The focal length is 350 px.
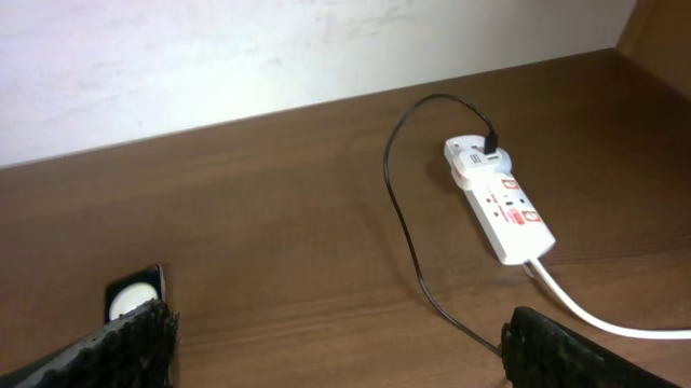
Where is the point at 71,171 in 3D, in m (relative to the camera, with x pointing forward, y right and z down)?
(0.615, -0.480, -0.037)

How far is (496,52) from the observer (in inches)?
25.80

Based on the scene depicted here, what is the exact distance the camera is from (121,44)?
527 millimetres

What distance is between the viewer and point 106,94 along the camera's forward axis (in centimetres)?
57.8

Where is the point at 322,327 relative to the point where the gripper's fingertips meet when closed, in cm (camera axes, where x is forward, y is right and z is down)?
(29.4, -2.2, 11.4)

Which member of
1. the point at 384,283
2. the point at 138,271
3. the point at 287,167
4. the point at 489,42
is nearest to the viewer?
the point at 384,283

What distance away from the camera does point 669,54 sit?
1.969ft

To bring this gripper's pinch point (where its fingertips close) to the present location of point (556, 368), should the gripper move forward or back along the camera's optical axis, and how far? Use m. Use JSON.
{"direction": "back", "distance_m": 0.021}

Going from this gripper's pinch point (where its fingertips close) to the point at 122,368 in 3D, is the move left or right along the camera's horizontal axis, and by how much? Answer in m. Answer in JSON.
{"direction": "left", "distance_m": 0.047}

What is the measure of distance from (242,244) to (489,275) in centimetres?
31.5

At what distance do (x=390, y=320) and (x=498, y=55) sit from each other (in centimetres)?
54.6

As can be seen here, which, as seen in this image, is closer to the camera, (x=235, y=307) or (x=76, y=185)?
(x=235, y=307)

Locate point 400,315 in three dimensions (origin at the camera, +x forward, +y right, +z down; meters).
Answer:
(0.389, 0.064, 0.136)

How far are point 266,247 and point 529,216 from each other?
0.335 meters

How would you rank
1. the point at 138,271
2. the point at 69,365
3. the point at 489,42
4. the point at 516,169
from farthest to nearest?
the point at 489,42 → the point at 516,169 → the point at 138,271 → the point at 69,365

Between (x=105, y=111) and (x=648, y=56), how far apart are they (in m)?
0.978

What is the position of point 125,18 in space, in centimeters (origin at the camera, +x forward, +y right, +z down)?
(50.3, -31.4, -25.3)

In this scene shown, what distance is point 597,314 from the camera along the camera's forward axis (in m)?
0.366

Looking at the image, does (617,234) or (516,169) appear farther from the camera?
(516,169)

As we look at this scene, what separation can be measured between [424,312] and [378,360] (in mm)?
73

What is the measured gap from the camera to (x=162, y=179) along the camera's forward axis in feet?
1.887

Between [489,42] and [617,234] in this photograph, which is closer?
[617,234]

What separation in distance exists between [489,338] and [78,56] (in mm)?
682

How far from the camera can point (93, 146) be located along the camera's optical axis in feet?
2.115

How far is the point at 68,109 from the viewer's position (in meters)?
0.585

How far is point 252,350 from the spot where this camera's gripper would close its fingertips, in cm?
33.1

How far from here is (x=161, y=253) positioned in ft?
1.569
